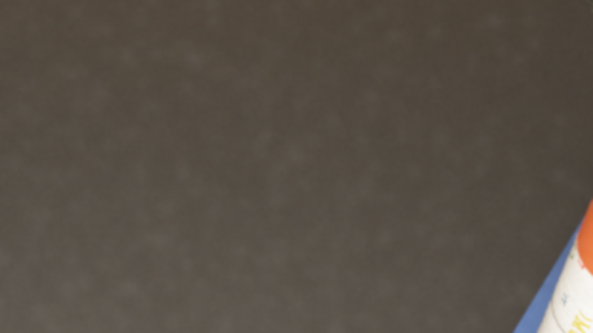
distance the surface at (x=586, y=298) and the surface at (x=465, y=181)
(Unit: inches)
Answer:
9.1
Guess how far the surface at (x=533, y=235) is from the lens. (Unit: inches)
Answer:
35.9
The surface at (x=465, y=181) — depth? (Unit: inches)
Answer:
37.0
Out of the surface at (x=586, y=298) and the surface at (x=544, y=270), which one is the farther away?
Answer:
surface at (x=544, y=270)
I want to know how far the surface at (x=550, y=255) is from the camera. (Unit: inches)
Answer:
35.5
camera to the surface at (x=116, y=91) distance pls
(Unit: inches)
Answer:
37.5
